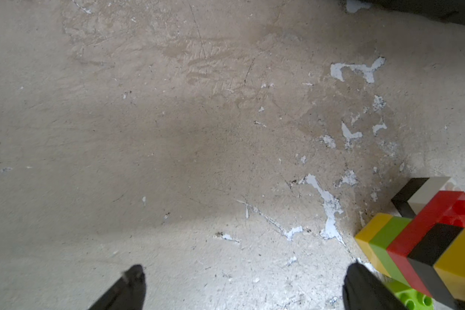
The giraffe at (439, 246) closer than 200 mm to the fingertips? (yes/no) yes
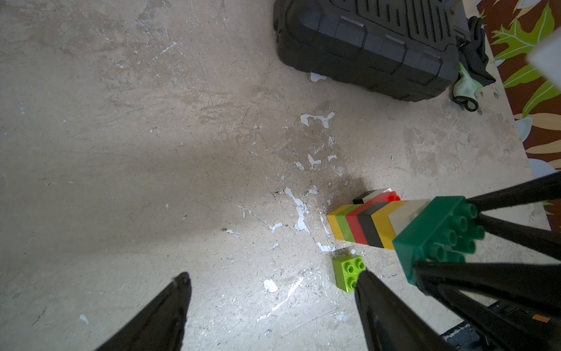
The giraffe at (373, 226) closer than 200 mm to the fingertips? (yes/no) yes
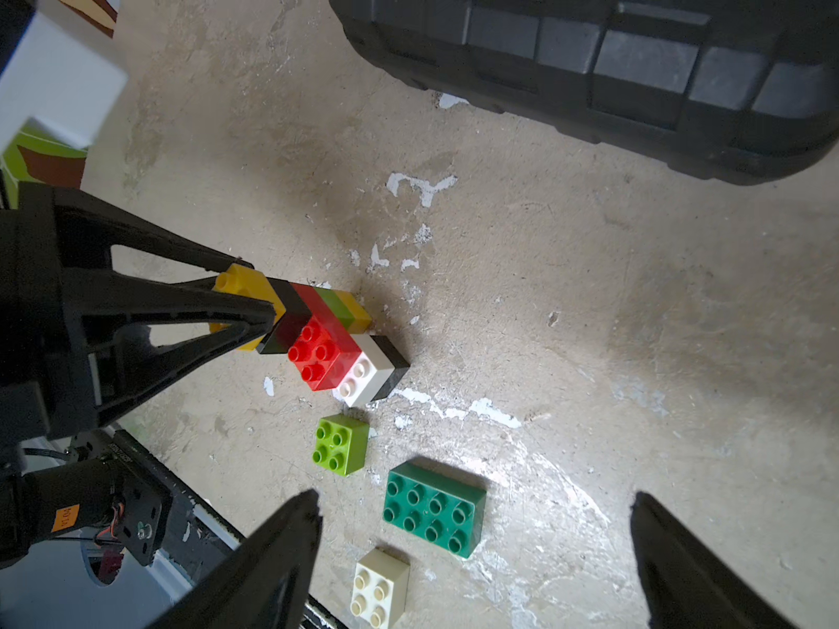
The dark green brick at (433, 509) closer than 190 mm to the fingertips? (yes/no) yes
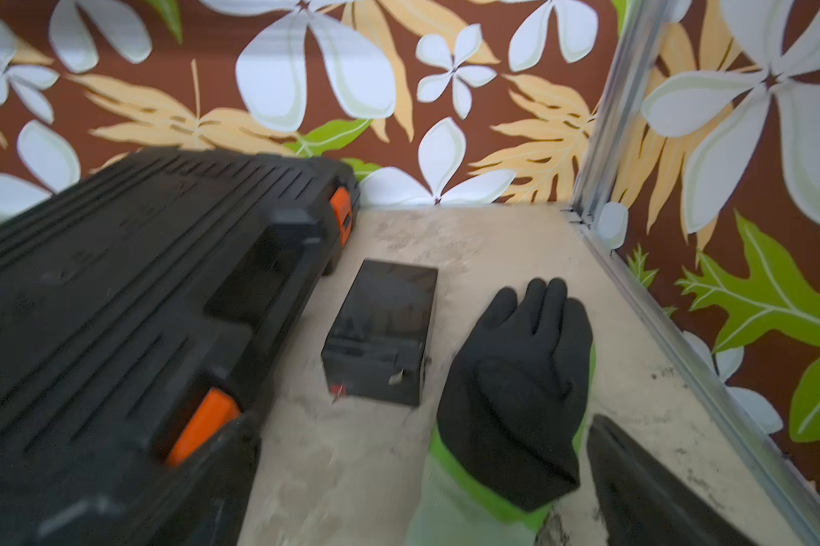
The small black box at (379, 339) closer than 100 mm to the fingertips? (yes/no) no
